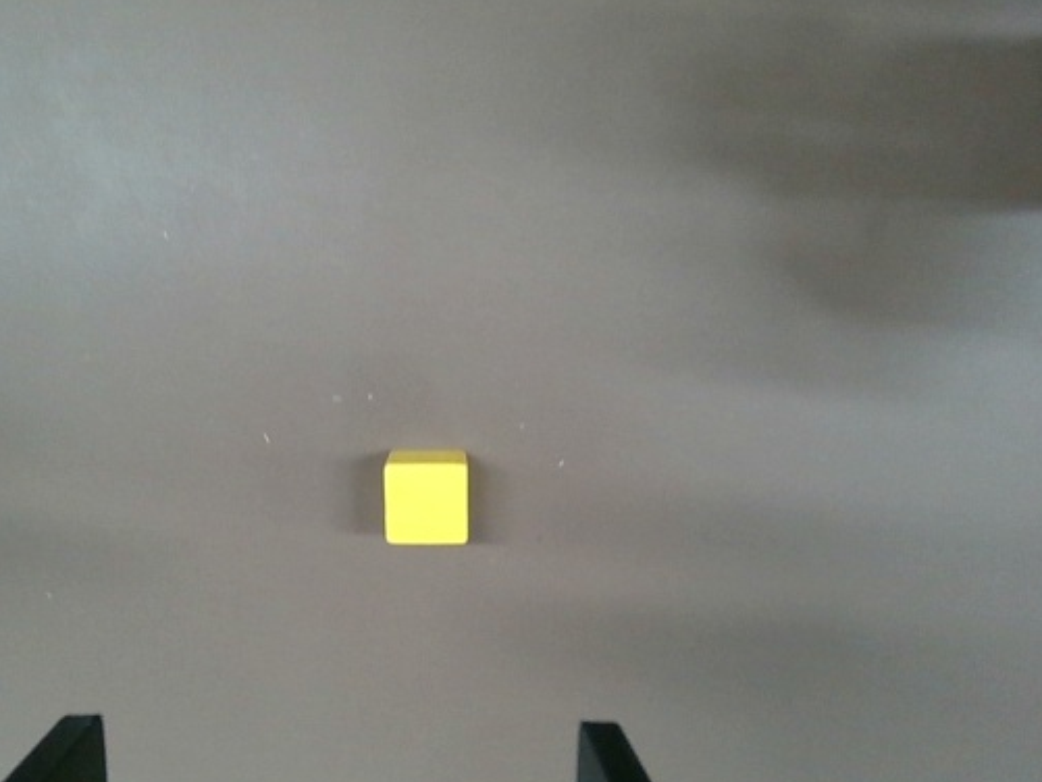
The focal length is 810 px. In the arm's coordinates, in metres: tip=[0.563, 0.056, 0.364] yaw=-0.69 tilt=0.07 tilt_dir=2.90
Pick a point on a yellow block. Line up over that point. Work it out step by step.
Yellow block: pixel (427, 512)
Where the gripper would land: (415, 468)
Offset right in the picture ≈ 0.008 m
Offset up in the picture ≈ -0.027 m
Picture right, in the arm's axes = (cos(yaw), sin(yaw)) = (cos(-0.69), sin(-0.69)) = (0.771, -0.637)
Picture up, in the arm's axes = (-sin(yaw), cos(yaw)) = (0.637, 0.771)
Move = offset right · picture right + offset up · picture up = 0.008 · (0.771, -0.637) + (-0.027) · (0.637, 0.771) = (-0.011, -0.026) m
Target = tip + move = (0.563, 0.056) + (-0.011, -0.026) = (0.552, 0.030) m
Length of the move = √((-0.011)² + (-0.026)²) = 0.028 m
Lined up before the move (within 0.02 m)? 0.028 ≥ 0.02, so no
